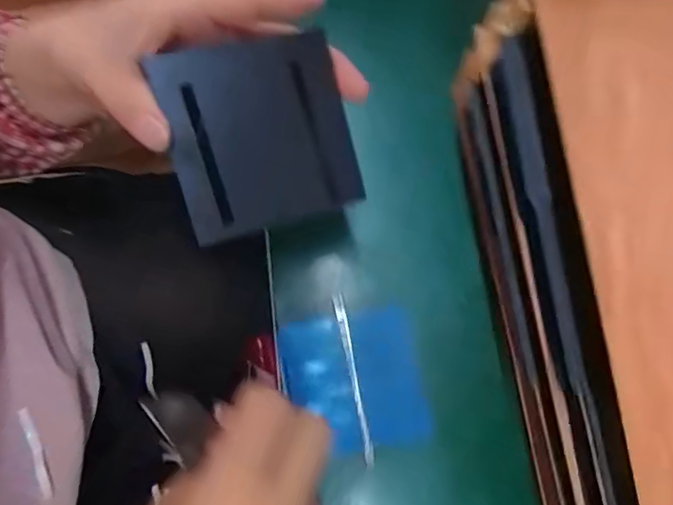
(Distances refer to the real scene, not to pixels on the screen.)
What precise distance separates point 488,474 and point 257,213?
187mm

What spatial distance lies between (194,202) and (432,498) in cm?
20.2

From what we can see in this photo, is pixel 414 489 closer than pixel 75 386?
Yes

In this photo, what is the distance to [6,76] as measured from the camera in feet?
0.883

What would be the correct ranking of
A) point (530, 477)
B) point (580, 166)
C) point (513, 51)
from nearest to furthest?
point (580, 166) → point (513, 51) → point (530, 477)

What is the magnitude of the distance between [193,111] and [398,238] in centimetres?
14.6

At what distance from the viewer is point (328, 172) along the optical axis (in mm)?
233

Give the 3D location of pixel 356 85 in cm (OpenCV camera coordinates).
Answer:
(0.9, -7.6, 22.2)

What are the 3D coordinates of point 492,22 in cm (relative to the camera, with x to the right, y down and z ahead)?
(7.4, -10.9, 23.4)

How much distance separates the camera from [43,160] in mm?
340

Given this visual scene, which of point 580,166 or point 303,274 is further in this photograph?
point 303,274

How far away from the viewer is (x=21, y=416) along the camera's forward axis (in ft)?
0.966

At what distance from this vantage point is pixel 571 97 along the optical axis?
19.4cm

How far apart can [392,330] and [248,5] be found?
179 millimetres

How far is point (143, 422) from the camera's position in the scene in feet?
1.156

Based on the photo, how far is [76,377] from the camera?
0.313 m

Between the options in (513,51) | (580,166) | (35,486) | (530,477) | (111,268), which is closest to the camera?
(580,166)

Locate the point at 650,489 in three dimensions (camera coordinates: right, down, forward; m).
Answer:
(0.112, 0.085, 0.176)

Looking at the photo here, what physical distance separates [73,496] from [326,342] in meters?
0.190

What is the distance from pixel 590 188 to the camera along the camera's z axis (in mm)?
188

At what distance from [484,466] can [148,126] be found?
23.7 cm

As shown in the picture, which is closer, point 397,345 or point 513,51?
point 513,51

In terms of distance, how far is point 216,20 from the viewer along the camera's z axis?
8.32 inches
